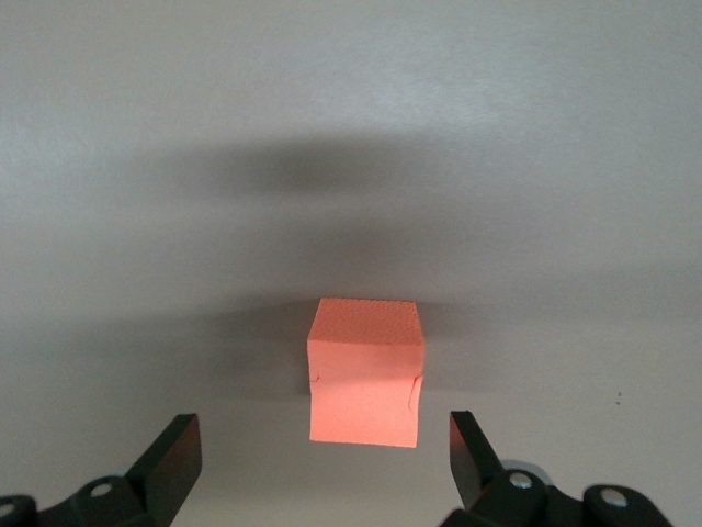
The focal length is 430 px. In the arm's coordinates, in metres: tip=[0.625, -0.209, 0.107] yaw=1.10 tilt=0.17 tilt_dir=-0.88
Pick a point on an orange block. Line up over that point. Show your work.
Orange block: at (364, 343)
Spot straight below the gripper: (340, 345)
Offset right in the image ≈ 0.013 m
Offset up in the image ≈ 0.000 m
Image right, in the arm's axes = (cos(yaw), sin(yaw)) = (cos(1.10), sin(1.10)) = (0.454, 0.891)
Image up, in the arm's axes = (-sin(yaw), cos(yaw)) = (-0.891, 0.454)
Move = offset right × image right + offset up × image up = 0.013 × (0.454, 0.891) + 0.000 × (-0.891, 0.454) = (0.006, 0.012) m
New position = tip + move = (0.625, -0.209) + (0.006, 0.012) = (0.631, -0.197) m
Length of the move = √(0.006² + 0.012²) = 0.013 m
Lined up already (within 0.02 m)? 0.013 < 0.02, so yes
